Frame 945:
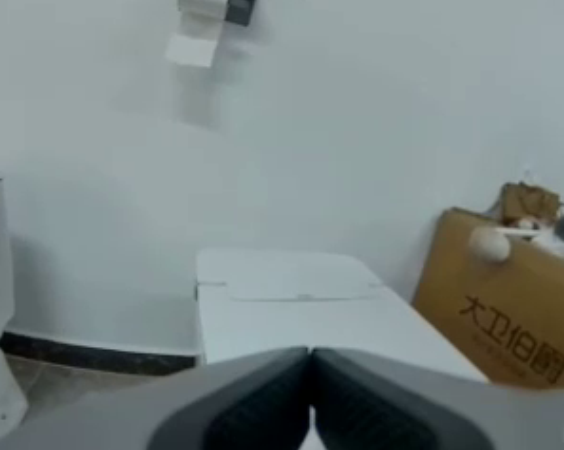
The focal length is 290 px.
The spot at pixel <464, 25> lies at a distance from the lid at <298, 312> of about 1.02 meters.
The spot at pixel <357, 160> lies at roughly 0.78 meters from the camera.
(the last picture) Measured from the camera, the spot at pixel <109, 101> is 0.60 meters away.
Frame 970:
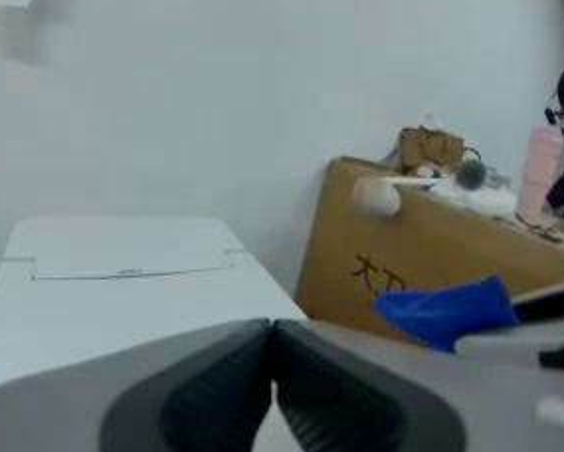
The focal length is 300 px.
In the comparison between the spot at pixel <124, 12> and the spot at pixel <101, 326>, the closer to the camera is the spot at pixel <101, 326>.
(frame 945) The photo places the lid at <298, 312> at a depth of 0.46 meters.
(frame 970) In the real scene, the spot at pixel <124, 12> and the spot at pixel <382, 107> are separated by 0.82 meters, point to point.
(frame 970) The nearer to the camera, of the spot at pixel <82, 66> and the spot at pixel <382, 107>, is the spot at pixel <82, 66>.
